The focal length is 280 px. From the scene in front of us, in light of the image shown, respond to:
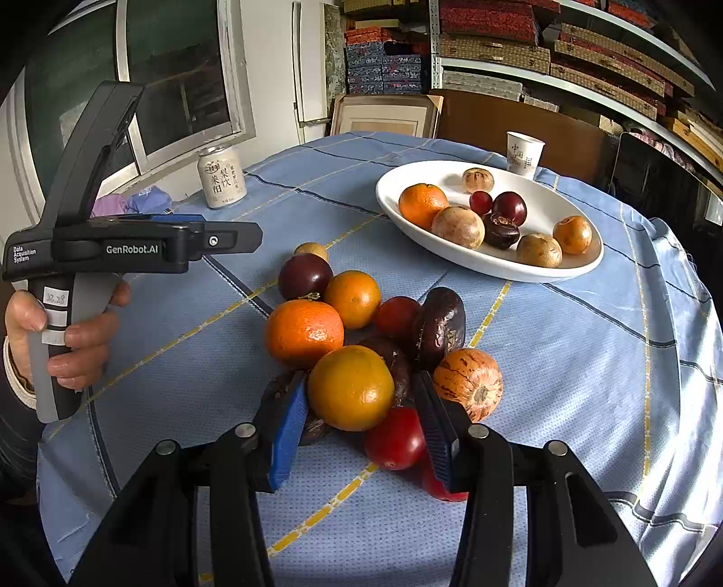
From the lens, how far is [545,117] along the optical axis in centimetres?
80.2

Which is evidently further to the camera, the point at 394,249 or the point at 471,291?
the point at 394,249

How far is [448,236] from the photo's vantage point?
21.1 cm

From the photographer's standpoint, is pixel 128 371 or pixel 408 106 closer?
pixel 128 371

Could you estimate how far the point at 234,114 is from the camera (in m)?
1.066

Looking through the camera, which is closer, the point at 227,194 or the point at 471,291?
the point at 471,291

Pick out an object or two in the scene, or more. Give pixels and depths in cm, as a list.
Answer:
- white oval plate (497, 271): 18.9 cm
- red tomato (393, 438): 11.1 cm
- striped orange fruit (470, 384): 12.1 cm
- dark plum (305, 276): 18.6 cm
- yellow-orange citrus (350, 389): 10.3 cm

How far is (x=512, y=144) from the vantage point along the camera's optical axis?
37.8 centimetres

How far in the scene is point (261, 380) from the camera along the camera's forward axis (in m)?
0.159

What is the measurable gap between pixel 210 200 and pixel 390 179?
0.265 metres

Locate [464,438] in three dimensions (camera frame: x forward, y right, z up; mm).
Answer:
(74, 31, -40)

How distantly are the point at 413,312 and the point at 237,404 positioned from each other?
0.118 meters

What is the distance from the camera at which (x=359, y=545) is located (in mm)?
91

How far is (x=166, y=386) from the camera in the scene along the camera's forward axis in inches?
5.92

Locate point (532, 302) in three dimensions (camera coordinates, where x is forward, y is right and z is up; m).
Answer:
(0.198, 0.139, 0.005)

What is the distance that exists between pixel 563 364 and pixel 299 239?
26.1 cm

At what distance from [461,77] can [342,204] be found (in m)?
1.279

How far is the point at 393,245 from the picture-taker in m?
0.256
